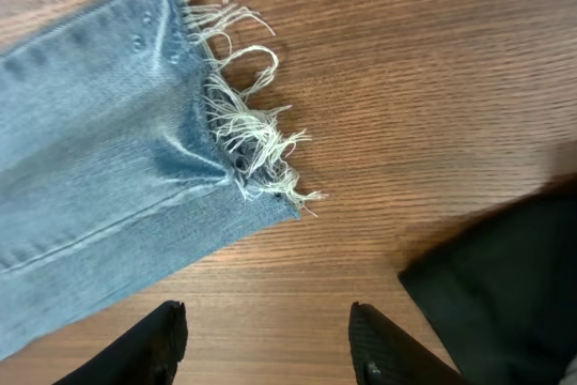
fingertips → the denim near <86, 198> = 15 centimetres
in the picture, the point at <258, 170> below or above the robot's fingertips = above
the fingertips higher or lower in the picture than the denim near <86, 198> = lower
